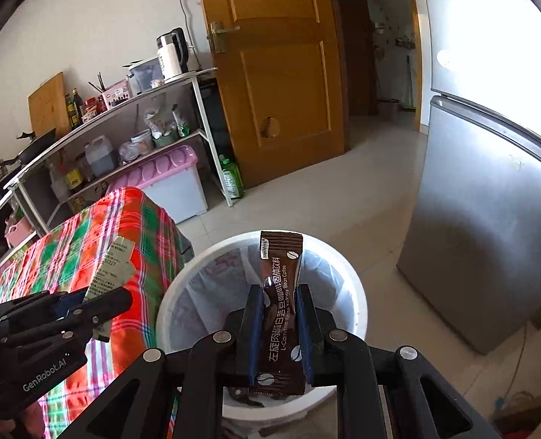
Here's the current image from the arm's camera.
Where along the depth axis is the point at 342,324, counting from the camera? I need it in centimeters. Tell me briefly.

Estimated at 24.1 cm.

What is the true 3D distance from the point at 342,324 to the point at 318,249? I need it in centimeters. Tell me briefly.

I get 9.9 cm.

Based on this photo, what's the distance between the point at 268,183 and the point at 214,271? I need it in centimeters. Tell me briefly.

109.5 cm

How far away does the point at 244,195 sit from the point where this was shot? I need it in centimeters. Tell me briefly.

It's 131.0 cm away.

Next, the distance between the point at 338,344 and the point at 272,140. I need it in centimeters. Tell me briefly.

The distance is about 129.5 cm.

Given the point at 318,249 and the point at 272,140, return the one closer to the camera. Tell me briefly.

The nearer one is the point at 318,249.

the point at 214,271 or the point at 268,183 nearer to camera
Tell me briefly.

It looks like the point at 214,271 is nearer.

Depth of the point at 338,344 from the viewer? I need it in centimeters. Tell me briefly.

Somewhere near 6.6 cm.

